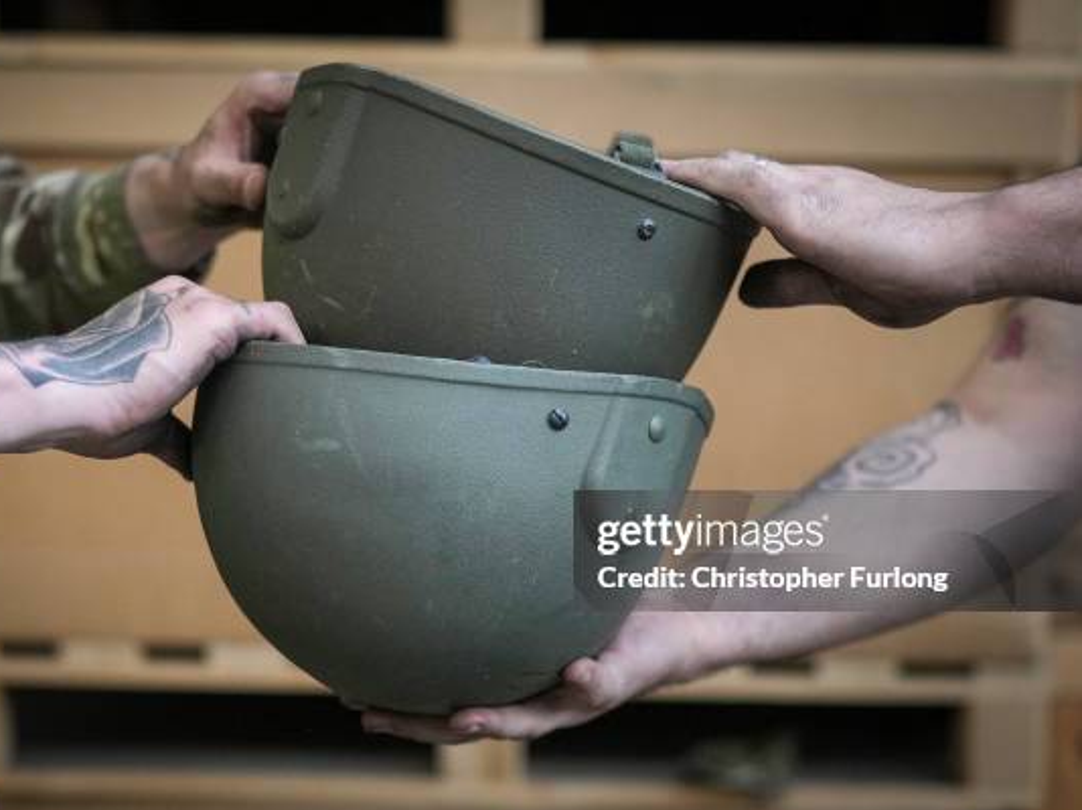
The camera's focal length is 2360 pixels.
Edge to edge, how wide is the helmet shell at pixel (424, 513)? 0.25 metres
